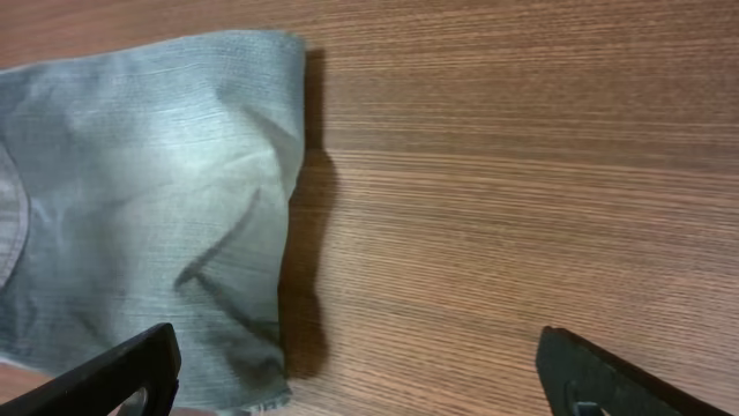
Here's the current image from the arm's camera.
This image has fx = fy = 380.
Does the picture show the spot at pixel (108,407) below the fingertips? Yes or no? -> yes
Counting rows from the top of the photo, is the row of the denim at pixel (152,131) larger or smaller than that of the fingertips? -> smaller
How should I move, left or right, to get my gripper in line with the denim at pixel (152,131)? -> left
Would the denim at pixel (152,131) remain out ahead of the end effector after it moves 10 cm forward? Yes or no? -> yes
